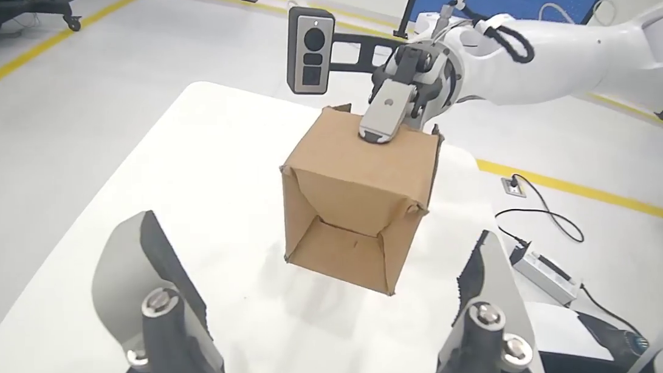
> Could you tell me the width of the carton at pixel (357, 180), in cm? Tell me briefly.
My estimate is 7.5 cm.
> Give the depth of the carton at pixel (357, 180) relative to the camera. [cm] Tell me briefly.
It's roughly 14.7 cm from the lens.
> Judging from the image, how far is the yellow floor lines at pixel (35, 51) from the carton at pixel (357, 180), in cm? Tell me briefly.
~244.4 cm
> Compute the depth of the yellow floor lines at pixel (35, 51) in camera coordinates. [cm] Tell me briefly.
Around 156.0 cm.
